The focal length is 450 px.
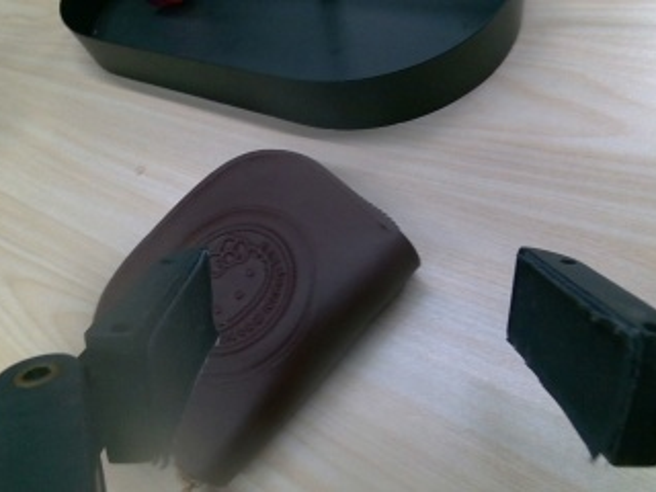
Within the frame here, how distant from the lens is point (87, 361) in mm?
65

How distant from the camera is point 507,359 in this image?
0.481 feet

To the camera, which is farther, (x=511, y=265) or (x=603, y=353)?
(x=511, y=265)

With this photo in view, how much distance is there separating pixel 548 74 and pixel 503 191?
0.066 metres

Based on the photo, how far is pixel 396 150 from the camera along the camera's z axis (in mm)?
198

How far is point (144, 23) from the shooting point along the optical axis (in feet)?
0.993

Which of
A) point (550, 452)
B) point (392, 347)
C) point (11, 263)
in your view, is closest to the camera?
point (550, 452)

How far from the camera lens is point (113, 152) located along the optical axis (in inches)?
9.54

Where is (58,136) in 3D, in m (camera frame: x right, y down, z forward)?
(-0.161, -0.066, 0.263)

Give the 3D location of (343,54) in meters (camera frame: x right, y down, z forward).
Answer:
(0.008, -0.101, 0.235)

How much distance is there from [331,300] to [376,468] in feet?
0.179

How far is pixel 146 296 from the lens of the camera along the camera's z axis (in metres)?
0.076

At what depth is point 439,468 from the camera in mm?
136

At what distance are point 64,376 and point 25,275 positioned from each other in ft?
0.613

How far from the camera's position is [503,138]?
188mm

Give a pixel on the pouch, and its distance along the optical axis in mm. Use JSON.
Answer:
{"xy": [298, 267], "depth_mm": 148}

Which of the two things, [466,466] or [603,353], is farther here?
[466,466]

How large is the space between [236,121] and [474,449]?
18.3cm
